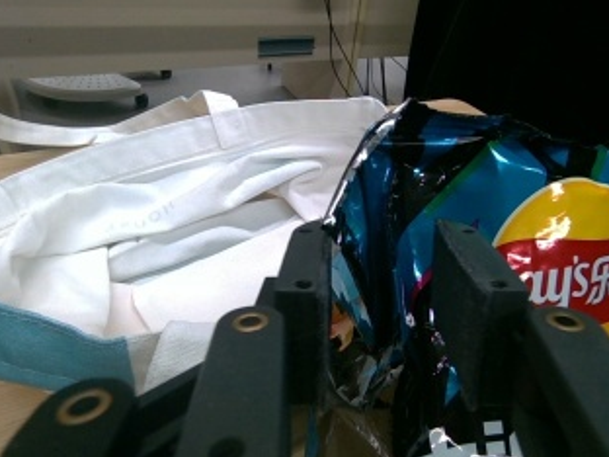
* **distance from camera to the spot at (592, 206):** 107 mm
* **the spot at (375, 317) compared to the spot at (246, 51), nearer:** the spot at (375, 317)
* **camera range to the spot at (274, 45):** 1420 mm
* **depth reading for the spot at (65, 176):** 307 mm
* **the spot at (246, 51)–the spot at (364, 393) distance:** 1446 mm
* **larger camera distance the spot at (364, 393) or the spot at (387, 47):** the spot at (387, 47)
